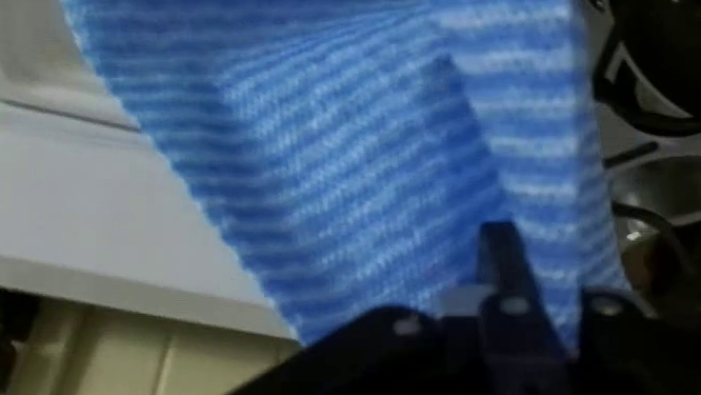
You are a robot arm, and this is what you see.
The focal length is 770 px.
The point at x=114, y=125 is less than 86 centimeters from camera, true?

yep

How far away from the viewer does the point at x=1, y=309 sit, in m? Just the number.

0.54

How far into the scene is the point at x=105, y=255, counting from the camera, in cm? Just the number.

51

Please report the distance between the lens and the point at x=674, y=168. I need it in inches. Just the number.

19

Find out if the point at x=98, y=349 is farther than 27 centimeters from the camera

yep

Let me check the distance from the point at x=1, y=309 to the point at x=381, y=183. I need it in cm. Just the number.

45

